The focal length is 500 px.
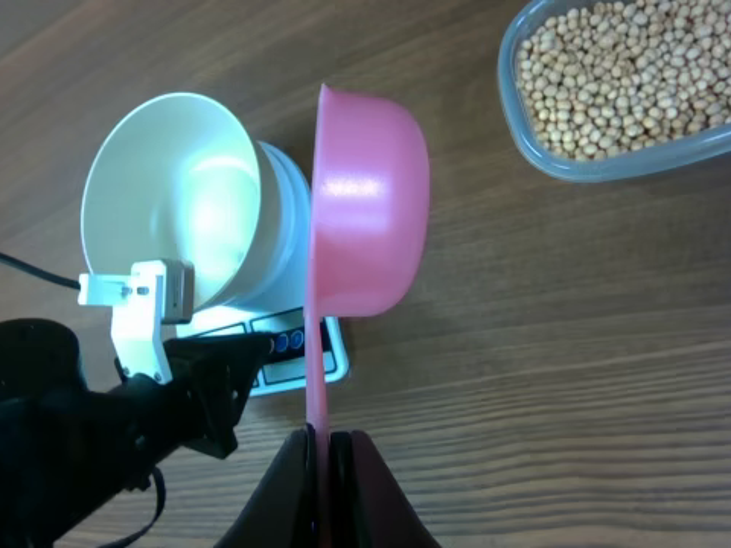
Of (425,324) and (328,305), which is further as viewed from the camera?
(425,324)

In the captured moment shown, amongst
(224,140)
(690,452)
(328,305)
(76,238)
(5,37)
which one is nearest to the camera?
(328,305)

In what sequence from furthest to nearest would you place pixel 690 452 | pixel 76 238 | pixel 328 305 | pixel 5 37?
pixel 5 37, pixel 76 238, pixel 690 452, pixel 328 305

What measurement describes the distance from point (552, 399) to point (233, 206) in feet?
0.92

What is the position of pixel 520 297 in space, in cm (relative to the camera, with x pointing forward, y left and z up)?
(35.3, -10.7, -1.7)

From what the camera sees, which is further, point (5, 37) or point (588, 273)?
point (5, 37)

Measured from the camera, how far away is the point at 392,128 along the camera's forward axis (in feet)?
0.40

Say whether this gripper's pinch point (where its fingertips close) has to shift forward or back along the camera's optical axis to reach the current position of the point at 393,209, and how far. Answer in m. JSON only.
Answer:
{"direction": "forward", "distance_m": 0.023}

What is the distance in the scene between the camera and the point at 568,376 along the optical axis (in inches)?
13.28

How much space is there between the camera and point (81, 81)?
54.3cm

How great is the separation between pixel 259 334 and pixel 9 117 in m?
0.48

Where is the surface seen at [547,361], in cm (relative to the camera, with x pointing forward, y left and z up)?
(34.3, -12.2, -5.9)

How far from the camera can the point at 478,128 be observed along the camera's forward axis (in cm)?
37.4

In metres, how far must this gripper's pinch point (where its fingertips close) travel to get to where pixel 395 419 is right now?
0.29

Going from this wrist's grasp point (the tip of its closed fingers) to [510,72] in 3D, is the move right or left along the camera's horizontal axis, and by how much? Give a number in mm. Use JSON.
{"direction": "right", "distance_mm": 92}

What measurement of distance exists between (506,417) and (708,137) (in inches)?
8.06

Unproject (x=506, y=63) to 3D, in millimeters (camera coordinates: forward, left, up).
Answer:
(297, -83, 125)

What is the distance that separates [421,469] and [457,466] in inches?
1.07

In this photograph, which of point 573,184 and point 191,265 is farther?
point 573,184

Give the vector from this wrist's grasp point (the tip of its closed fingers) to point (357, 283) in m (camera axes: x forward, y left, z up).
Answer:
(0.025, -0.005, 0.032)

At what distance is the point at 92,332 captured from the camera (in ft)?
1.65

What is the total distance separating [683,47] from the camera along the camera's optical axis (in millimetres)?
294

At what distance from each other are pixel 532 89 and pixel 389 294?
223mm

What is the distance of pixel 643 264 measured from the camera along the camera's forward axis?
32.8 centimetres

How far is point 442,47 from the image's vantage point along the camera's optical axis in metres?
0.39

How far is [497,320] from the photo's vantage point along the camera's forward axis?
35.7cm

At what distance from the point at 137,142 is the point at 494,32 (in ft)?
0.95
